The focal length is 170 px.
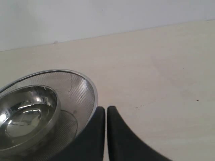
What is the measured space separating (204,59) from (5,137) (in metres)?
0.49

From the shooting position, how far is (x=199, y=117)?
0.30 meters

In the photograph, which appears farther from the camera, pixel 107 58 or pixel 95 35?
pixel 95 35

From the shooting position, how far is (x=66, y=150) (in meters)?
0.07

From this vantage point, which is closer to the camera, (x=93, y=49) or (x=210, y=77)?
(x=210, y=77)

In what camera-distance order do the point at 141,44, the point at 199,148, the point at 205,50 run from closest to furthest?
1. the point at 199,148
2. the point at 205,50
3. the point at 141,44

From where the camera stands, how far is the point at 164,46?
530mm

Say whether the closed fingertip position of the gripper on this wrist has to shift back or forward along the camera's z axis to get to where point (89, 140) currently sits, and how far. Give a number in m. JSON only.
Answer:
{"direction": "back", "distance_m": 0.047}

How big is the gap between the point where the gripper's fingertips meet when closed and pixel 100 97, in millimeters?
266

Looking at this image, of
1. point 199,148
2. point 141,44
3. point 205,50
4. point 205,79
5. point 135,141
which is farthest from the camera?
point 141,44

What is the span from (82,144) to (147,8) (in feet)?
2.06

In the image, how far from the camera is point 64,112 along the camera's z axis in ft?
1.17

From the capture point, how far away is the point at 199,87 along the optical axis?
36.0 cm

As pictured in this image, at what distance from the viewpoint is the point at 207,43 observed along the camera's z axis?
0.50 m

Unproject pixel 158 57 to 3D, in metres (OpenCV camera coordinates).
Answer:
(0.150, -0.045, 0.482)

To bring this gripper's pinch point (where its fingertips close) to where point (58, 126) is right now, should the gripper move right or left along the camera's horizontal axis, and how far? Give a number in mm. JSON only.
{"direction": "left", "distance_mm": 90}

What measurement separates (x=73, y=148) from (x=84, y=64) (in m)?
0.46

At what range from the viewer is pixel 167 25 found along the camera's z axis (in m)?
0.66

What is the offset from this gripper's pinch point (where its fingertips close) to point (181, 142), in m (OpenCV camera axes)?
(0.120, 0.080, 0.148)

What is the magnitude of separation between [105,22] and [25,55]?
33.4 cm

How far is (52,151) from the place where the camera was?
11.23 inches

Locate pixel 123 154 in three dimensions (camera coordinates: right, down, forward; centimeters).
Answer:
(0.6, 3.1, 6.2)

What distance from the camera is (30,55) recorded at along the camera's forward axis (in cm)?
63.0

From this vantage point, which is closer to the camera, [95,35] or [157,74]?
[157,74]

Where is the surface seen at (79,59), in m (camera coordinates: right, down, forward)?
(-0.089, -0.044, 0.548)

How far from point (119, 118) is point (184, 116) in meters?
0.26

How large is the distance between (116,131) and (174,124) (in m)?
0.25
